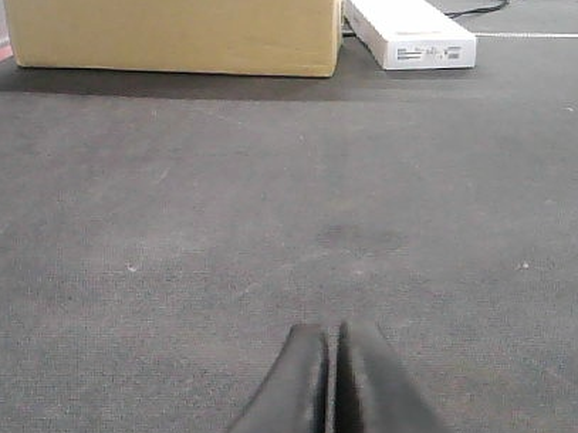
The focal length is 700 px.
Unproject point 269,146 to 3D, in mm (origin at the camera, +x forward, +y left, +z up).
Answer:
(618, 17, 61)

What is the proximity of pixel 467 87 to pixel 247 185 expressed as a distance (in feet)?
1.412

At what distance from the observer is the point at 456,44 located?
0.886m

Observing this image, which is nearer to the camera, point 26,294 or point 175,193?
point 26,294

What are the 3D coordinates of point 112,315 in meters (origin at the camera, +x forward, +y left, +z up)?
(0.446, 0.108, -0.061)

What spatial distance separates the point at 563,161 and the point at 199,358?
409 mm

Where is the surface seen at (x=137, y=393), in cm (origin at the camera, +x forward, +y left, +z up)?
(38.1, 7.9, -9.3)

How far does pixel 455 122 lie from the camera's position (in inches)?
29.76

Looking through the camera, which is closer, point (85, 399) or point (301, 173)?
point (85, 399)

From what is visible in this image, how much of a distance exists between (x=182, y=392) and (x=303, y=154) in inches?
11.36

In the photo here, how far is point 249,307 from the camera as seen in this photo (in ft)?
1.272

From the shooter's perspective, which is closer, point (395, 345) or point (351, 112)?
point (395, 345)

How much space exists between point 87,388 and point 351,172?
0.990 ft

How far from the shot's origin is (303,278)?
1.425ft

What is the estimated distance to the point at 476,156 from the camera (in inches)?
25.84

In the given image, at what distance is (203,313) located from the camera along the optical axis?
1.501ft

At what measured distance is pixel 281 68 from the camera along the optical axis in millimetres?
815

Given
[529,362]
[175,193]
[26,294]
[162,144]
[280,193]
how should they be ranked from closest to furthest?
[529,362] < [26,294] < [280,193] < [175,193] < [162,144]

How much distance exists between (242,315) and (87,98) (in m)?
0.598

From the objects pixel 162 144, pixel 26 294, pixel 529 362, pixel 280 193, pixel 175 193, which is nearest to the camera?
pixel 529 362

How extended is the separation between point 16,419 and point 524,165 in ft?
1.534

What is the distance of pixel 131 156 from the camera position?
2.339ft

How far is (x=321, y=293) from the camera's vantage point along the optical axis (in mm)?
425
